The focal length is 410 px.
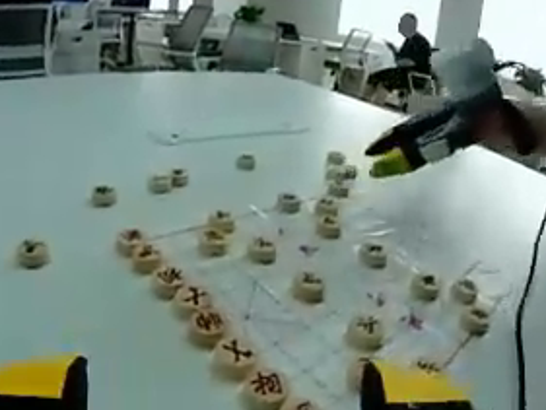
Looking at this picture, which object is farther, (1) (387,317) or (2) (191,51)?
(2) (191,51)

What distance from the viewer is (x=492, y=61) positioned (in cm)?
37.7

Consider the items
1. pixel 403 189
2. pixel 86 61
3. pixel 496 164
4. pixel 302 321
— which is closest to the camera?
pixel 302 321

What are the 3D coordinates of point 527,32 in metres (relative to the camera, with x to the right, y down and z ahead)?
(2.808, -1.745, 3.494)

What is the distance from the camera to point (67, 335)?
0.233 metres

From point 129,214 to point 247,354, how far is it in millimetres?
209

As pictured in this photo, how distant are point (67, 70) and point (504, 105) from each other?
116.74 inches

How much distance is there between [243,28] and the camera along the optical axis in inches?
122.23

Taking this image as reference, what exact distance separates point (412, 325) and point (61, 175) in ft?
1.315

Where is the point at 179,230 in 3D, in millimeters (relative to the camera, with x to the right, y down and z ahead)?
(-87, 24, 377)

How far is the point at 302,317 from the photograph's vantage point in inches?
11.63

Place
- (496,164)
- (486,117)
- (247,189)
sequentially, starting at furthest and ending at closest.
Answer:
(496,164) > (247,189) > (486,117)

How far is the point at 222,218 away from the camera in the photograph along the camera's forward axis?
397mm

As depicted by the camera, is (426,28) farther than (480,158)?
Yes

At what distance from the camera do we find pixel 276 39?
3.158m

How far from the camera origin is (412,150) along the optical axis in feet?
1.448

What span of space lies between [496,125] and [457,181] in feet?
0.806

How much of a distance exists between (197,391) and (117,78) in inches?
36.81

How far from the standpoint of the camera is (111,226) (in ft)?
1.184

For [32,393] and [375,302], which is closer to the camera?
[32,393]

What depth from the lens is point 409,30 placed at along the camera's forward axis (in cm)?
414.4

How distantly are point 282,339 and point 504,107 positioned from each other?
346 millimetres

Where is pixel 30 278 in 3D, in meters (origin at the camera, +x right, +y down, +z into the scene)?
(-0.183, 0.060, 0.270)
